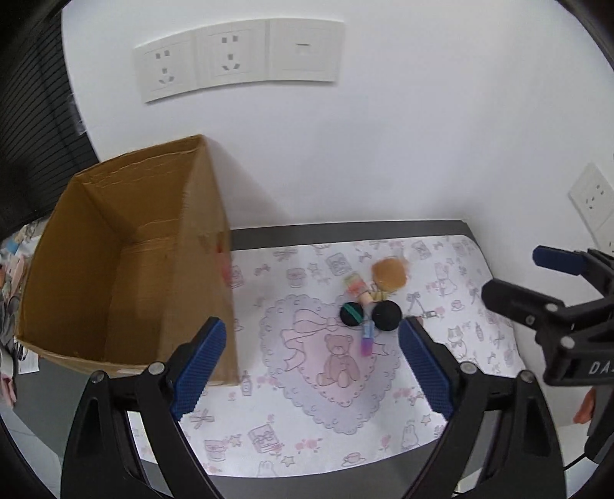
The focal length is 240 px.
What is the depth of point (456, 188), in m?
0.41
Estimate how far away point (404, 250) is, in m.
0.42
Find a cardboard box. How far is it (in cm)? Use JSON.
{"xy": [131, 260], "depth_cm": 38.3}
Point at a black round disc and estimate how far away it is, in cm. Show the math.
Location: (387, 316)
Endpoints: (379, 330), (393, 301)
Apparent span = sqrt((393 - 379)**2 + (330 - 301)**2) = 32 px
Real span ~ 5.1 cm
Distance = focal length * real span / apparent span = 240 * 5.1 / 32 = 38.2 cm
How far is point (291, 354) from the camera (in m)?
0.33
